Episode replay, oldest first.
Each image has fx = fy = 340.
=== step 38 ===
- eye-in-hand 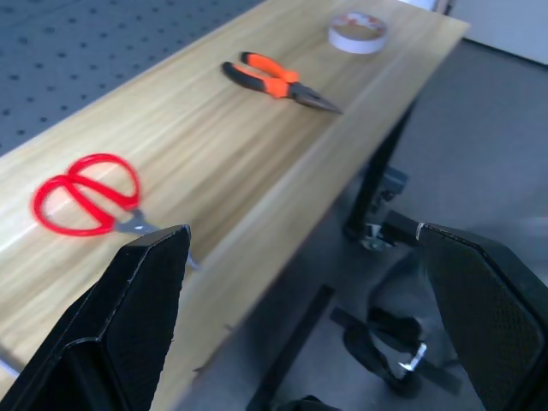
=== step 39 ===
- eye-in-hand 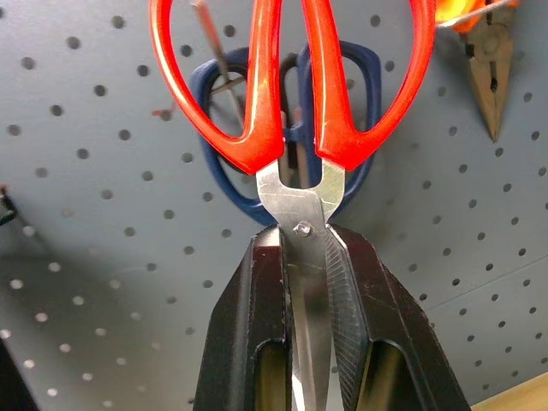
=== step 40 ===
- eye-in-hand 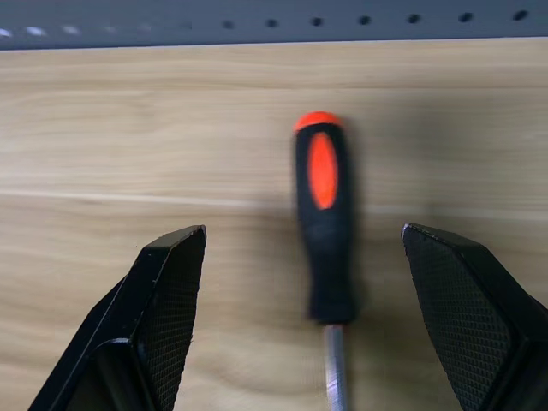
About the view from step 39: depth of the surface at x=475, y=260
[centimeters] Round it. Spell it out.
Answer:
Twenty-four centimetres.
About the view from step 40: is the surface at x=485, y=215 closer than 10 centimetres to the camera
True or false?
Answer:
False.
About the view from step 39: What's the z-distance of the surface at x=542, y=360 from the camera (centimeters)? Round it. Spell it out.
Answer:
Twenty-seven centimetres.
